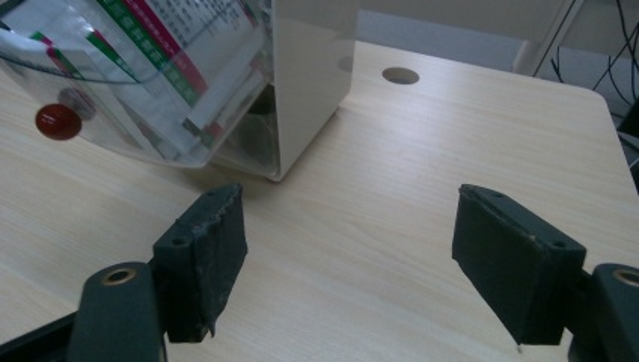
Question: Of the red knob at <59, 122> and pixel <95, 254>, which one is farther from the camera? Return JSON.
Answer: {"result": "pixel <95, 254>"}

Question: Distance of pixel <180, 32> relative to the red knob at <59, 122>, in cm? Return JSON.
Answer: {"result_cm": 7.2}

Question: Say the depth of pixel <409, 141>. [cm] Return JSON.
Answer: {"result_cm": 33.6}

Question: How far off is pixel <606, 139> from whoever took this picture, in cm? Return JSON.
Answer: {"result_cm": 35.0}

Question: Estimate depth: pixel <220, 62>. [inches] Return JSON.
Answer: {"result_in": 6.2}

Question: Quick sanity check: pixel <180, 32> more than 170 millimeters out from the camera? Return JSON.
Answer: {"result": false}

